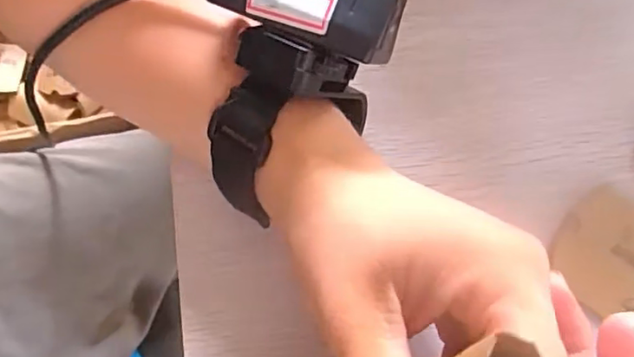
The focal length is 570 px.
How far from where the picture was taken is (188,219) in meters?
0.281

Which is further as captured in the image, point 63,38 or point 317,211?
point 63,38

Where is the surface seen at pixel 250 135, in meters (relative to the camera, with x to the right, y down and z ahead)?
(-0.027, -0.016, 0.225)

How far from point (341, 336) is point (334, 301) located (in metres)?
0.012

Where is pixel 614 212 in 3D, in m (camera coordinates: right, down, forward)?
(0.147, 0.018, 0.285)

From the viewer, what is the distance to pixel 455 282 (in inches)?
6.70

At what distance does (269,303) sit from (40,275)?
288 millimetres

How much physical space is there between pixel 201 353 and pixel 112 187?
26.2cm

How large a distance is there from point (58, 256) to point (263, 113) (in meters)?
0.328

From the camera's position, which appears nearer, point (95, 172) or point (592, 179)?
point (592, 179)

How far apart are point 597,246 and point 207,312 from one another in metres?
0.192

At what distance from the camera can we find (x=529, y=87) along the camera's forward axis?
0.310 m

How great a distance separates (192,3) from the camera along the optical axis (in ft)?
0.793

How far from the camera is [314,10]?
207mm

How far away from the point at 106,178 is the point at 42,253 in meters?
0.081

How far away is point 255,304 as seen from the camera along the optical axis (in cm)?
26.8

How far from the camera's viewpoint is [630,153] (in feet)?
0.977

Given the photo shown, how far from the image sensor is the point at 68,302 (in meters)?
0.480

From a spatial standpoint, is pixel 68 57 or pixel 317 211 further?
pixel 68 57

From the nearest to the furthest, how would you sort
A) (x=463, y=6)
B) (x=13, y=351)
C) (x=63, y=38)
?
1. (x=63, y=38)
2. (x=463, y=6)
3. (x=13, y=351)

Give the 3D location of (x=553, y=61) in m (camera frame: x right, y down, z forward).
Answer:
(0.127, -0.063, 0.315)

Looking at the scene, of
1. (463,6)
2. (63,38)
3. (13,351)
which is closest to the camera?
(63,38)

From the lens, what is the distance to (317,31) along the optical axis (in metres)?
0.208
